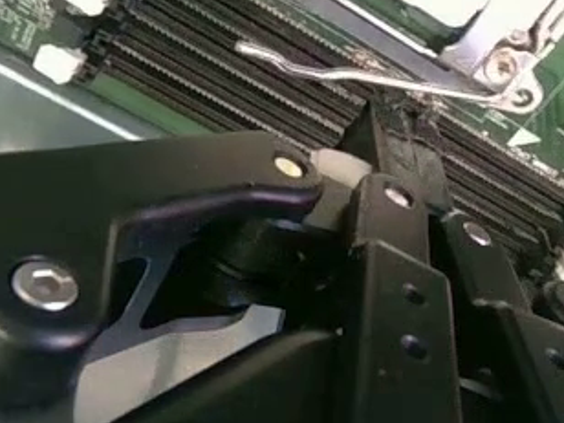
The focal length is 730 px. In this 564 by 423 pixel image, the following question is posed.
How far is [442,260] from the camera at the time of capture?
11.6cm

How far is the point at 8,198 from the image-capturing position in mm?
80

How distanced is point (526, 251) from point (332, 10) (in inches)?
3.62

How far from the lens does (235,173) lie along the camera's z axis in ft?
0.338

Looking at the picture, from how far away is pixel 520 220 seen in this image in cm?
20.6

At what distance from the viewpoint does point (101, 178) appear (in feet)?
0.295

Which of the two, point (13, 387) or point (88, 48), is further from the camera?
point (88, 48)

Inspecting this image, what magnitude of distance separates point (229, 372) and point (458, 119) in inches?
5.27

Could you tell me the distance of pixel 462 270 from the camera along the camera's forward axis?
0.363ft

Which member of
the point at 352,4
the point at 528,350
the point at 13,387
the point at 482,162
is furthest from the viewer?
the point at 482,162

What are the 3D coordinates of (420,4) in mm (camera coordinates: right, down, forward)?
(33, -49, 168)

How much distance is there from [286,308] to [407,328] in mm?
32

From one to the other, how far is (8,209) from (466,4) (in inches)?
4.87

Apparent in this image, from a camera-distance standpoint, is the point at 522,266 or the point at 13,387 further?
the point at 522,266

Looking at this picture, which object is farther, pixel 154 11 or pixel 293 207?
pixel 154 11

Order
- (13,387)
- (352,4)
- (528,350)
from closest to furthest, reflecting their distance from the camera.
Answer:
1. (13,387)
2. (528,350)
3. (352,4)

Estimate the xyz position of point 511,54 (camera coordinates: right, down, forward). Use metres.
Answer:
(0.057, -0.039, 0.174)

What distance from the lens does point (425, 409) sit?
7.3 cm

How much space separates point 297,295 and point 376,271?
0.024 metres

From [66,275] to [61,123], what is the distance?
127 mm

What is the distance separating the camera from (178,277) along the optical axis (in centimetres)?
10.7

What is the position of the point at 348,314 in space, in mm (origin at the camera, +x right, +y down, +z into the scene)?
(8, 12, 88)

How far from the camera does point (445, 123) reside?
191mm
